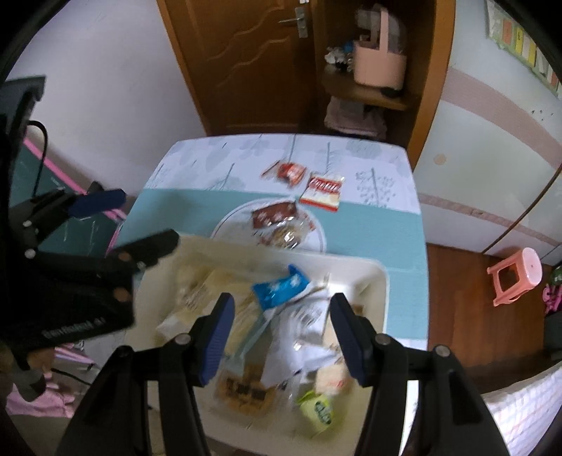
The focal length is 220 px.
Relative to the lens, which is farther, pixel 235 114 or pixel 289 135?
pixel 235 114

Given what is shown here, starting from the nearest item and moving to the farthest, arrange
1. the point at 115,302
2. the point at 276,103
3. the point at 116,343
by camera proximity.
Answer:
the point at 115,302, the point at 116,343, the point at 276,103

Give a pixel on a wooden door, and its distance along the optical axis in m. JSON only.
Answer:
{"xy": [246, 60], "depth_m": 0.897}

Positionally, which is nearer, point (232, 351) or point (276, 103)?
point (232, 351)

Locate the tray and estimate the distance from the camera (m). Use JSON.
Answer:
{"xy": [379, 281], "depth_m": 0.235}

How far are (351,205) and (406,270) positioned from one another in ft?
0.506

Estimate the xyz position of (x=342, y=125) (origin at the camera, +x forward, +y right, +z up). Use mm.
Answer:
(810, 264, 509)

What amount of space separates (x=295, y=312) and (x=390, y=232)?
0.227m

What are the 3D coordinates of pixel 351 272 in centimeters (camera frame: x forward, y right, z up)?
(26.5, 9.0, -3.9)

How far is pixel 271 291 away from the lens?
0.858ft

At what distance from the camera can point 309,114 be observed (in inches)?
46.53

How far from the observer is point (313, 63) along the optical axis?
86.1 centimetres

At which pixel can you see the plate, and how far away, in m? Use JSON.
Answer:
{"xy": [225, 225], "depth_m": 0.390}

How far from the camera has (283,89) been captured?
3.470 ft

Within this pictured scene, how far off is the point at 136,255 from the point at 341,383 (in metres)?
0.268

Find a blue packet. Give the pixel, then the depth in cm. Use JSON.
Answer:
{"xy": [281, 286], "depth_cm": 26.5}

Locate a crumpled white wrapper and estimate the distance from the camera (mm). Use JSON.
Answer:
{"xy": [306, 337], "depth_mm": 220}

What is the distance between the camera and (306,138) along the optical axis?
48.7cm

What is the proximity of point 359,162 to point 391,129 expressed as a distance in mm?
488

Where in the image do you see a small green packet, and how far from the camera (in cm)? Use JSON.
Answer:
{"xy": [320, 409], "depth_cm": 21.0}

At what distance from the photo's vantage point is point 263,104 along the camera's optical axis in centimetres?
118.1

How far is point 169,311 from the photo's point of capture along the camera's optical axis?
0.310m

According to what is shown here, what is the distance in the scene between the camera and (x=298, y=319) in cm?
23.0
